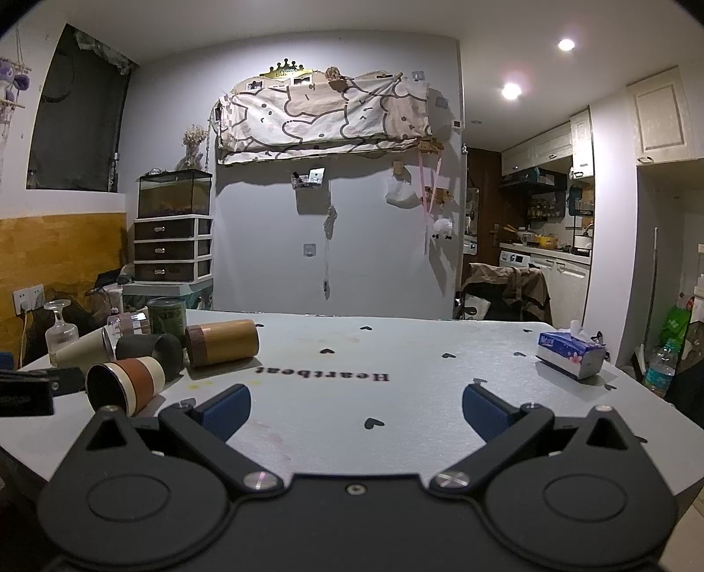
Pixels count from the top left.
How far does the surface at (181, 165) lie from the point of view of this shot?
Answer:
roughly 135.3 cm
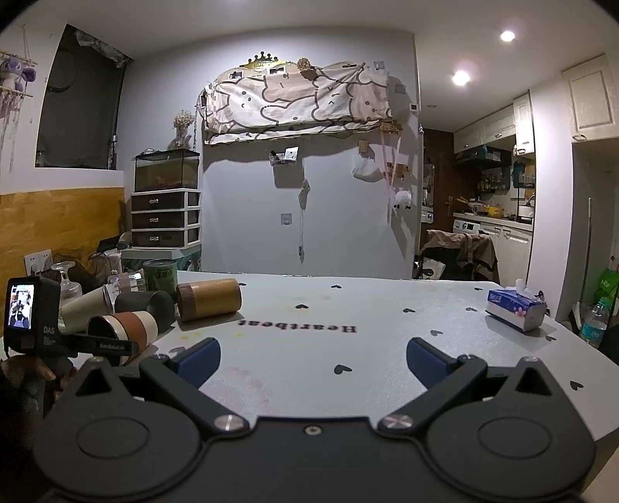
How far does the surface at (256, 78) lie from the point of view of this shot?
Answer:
roughly 127.5 cm
